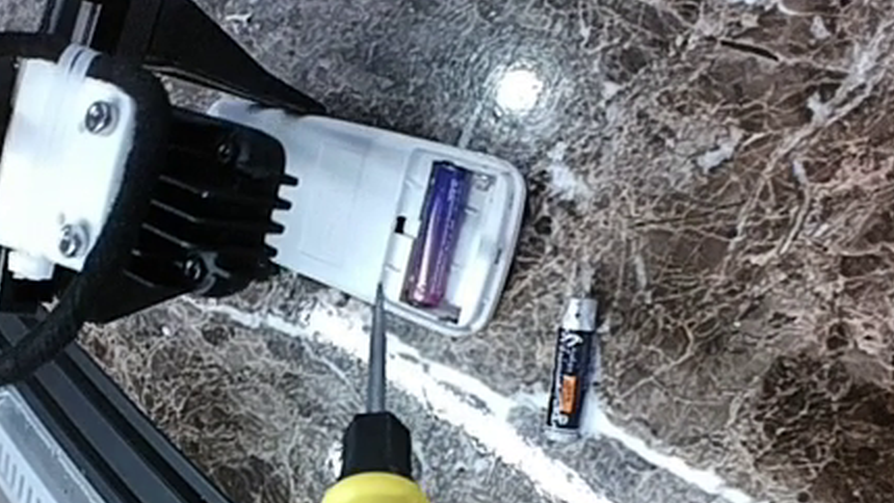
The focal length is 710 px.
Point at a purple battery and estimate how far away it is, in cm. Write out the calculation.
Position in the image: (450, 183)
Endpoints: (420, 306), (454, 165)
Size in the image = √((454 − 420)² + (306 − 165)²) = 145 px
Real size ≈ 4.4 cm
Depth = focal length × real size / size in the image = 710 × 4.4 / 145 = 21.5 cm
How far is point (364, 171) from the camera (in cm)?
21.8
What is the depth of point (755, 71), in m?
0.167
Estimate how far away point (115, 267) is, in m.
0.113
